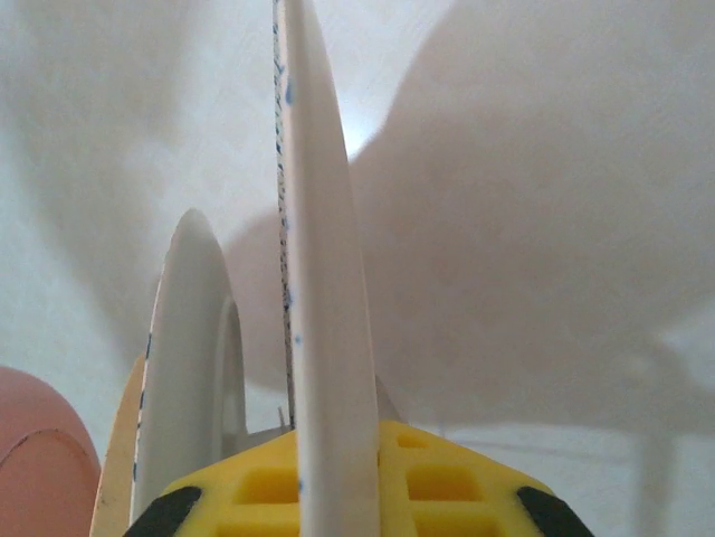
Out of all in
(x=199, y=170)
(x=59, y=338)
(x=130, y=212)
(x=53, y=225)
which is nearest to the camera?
(x=199, y=170)

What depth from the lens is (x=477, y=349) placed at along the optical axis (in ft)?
1.10

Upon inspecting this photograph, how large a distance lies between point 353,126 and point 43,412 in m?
0.25

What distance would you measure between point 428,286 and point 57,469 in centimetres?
25.0

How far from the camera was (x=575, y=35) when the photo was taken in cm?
23.8

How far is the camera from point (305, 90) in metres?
0.07

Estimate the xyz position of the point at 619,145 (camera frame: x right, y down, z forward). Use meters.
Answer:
(0.151, -0.073, 0.251)

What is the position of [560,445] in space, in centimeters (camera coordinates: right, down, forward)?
(15.9, 13.6, 34.2)

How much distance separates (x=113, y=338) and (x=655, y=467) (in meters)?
0.55

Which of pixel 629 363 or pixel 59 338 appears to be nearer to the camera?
pixel 629 363

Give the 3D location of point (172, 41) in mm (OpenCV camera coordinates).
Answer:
(-138, -172, 325)

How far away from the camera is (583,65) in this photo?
242 millimetres

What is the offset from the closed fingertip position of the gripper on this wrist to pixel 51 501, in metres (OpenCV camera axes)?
(-0.150, 0.076, 0.121)

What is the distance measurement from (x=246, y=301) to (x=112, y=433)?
0.25m

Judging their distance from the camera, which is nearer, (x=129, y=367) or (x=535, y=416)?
(x=535, y=416)

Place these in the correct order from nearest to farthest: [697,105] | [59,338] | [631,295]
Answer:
[697,105] < [631,295] < [59,338]

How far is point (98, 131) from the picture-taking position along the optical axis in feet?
1.28

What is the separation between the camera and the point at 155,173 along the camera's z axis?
0.38 meters

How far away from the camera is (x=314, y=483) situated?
0.06m

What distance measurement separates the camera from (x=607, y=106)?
24.6 cm

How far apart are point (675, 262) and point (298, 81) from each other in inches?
10.98

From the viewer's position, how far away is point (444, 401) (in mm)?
367

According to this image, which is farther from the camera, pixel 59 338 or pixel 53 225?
pixel 59 338

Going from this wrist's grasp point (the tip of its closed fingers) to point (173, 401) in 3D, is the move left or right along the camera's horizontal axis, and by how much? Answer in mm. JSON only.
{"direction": "left", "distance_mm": 47}

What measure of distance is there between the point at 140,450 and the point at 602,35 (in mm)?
281

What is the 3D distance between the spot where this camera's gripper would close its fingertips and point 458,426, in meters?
0.31

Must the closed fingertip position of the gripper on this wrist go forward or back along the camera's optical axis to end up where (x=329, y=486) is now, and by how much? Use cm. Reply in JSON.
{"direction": "back", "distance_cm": 3.6}
